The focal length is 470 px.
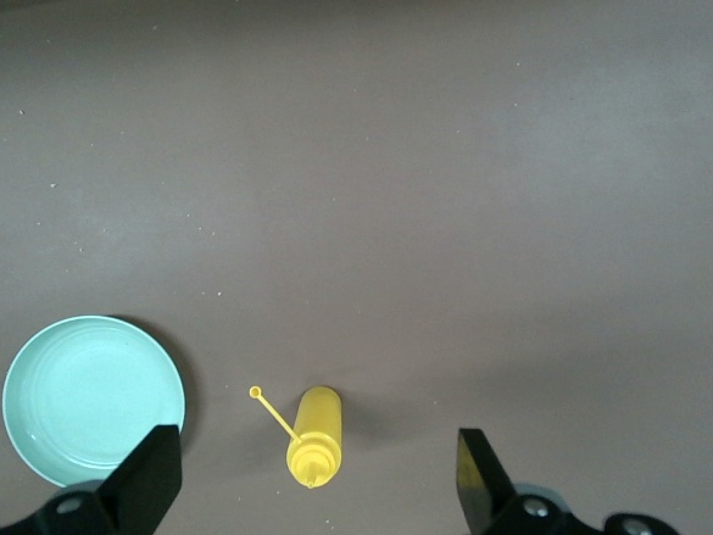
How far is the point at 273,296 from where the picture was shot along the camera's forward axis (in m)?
0.540

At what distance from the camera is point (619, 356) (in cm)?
55.3

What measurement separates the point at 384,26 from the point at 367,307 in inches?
12.60

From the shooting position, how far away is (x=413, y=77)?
0.534m

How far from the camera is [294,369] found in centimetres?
54.5

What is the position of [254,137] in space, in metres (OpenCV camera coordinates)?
(-0.116, -0.148, 0.532)

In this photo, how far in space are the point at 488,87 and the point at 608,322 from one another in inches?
12.11

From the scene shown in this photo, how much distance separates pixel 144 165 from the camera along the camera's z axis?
53.1 cm

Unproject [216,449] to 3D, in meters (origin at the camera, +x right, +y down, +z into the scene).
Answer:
(-0.164, 0.212, 0.548)

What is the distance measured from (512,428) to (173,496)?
1.605 feet

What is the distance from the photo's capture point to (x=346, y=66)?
0.531 m

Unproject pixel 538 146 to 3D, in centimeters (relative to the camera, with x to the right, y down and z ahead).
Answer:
(20.9, -13.9, 54.0)

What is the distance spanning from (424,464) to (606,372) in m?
0.240

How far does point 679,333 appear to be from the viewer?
0.554m

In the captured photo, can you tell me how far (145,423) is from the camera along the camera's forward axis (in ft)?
1.768

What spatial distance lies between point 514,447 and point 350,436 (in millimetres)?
195

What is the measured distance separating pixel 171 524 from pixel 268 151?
451 mm

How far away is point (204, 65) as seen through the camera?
0.528 meters
